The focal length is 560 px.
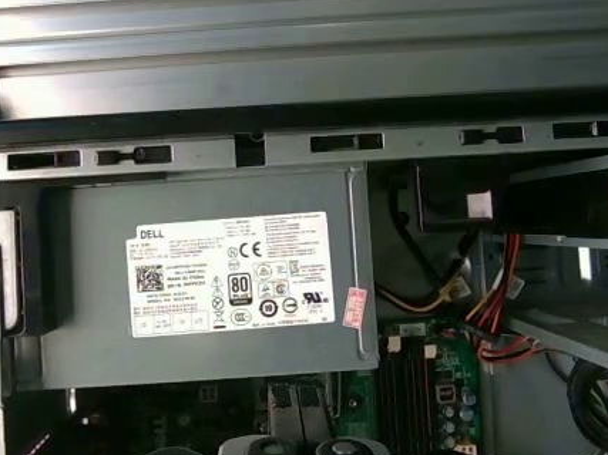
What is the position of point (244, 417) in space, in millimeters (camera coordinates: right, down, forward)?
(-37, 117, 351)

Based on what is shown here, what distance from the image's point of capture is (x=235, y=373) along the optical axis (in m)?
0.22

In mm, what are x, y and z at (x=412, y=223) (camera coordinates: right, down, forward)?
(70, -3, 374)

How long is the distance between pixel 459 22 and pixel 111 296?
11.79 inches

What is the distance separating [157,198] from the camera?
8.34 inches

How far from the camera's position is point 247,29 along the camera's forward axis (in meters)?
0.37

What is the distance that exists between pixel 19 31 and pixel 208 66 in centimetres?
13.0

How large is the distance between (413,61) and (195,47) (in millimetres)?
147

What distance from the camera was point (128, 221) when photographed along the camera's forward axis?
21.1cm

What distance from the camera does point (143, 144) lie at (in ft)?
0.66

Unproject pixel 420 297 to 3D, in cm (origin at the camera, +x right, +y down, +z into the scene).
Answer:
(7.4, 4.5, 37.1)

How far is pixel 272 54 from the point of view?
14.67 inches

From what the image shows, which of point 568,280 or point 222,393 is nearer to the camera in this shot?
point 222,393

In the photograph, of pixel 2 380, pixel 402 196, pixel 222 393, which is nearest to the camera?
pixel 2 380

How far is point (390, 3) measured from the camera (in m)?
0.38

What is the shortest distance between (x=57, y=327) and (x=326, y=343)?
0.10m

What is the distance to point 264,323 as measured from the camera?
0.22 m

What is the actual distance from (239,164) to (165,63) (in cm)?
19.4

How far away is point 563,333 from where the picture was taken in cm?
30.0

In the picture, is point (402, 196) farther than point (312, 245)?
Yes

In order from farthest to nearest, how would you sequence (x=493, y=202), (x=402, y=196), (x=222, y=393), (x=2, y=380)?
1. (x=402, y=196)
2. (x=222, y=393)
3. (x=493, y=202)
4. (x=2, y=380)

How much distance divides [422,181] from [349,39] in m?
0.19

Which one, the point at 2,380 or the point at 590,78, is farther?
the point at 590,78
